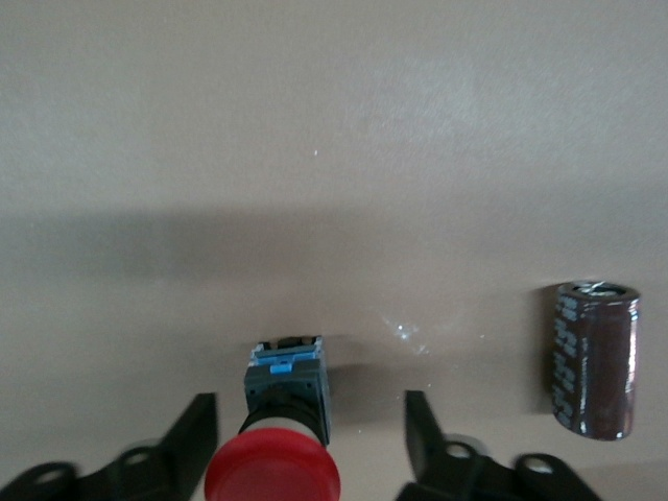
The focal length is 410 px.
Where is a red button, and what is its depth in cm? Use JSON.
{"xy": [267, 463], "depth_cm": 10.7}
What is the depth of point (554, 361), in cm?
18.1
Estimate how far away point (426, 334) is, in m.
0.181
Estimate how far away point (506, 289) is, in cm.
17.8
